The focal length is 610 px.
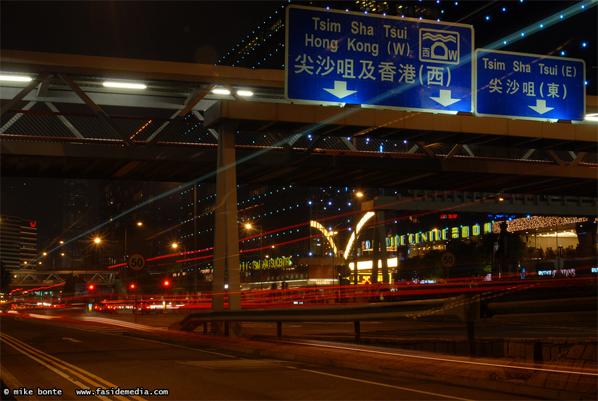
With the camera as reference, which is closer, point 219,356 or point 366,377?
point 366,377

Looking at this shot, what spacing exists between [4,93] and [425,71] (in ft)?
47.1

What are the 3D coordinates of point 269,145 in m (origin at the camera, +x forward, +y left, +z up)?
(24.17, 1.17, 2.17)

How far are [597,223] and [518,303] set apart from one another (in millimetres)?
43027

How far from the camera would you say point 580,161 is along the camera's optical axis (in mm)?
27625

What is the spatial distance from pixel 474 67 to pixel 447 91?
3.54 feet

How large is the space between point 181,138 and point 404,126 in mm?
10699

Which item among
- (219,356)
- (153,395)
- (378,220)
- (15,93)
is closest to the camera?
(153,395)

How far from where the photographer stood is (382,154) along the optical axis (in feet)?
83.3

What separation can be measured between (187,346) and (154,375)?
672cm

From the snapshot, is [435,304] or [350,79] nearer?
[435,304]

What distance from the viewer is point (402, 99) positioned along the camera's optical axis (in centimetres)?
1691

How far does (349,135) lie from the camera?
18969 mm

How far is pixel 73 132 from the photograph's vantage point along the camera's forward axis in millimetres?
21938

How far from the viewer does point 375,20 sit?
16.3m

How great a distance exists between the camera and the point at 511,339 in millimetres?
11008

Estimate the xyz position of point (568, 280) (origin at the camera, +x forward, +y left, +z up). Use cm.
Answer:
(3288, -1448, -428)

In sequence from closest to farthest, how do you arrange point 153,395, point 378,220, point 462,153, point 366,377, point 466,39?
point 153,395 → point 366,377 → point 466,39 → point 462,153 → point 378,220

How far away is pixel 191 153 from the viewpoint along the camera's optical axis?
22.3 meters

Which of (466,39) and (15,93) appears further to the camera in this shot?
(15,93)

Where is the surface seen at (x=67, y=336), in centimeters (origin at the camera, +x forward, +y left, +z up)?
(2245, 847, -498)

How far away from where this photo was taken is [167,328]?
2514 centimetres

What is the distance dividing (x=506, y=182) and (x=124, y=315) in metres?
31.3
